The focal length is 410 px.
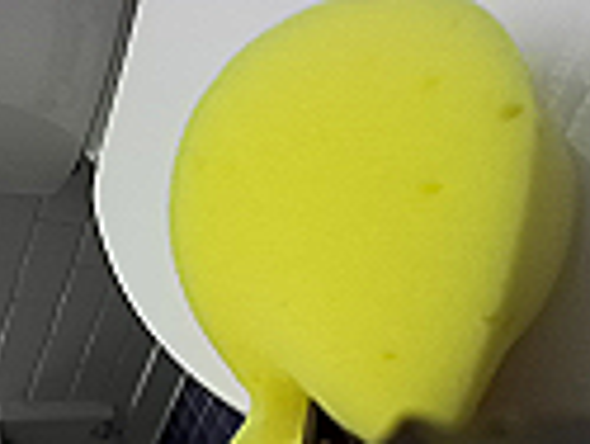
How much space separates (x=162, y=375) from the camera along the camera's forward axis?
0.981 metres

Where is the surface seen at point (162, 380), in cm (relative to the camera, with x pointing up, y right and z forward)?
(-38.5, -32.1, 98.6)

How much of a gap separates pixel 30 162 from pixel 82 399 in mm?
634

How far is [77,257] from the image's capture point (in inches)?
29.03

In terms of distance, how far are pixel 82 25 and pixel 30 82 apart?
0.239ft

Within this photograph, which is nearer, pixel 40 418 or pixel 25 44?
pixel 25 44

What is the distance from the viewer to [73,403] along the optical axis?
0.861m

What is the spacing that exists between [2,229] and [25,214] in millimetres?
40

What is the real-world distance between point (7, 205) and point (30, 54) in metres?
0.361

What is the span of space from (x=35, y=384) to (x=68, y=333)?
12.4cm

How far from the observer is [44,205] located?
2.174ft

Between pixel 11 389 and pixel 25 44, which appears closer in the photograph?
pixel 25 44

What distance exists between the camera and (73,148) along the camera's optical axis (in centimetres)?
46.6

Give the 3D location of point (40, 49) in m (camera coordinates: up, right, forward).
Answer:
(0.156, -0.230, 0.364)

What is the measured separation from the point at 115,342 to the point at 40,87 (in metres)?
0.632

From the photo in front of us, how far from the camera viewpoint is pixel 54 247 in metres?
0.703

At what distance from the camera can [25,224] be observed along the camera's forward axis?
2.151ft

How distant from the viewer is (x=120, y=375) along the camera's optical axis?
0.912m

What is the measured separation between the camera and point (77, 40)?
1.263 feet

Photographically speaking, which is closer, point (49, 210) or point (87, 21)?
point (87, 21)

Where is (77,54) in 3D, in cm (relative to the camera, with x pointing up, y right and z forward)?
(16.3, -21.2, 39.4)
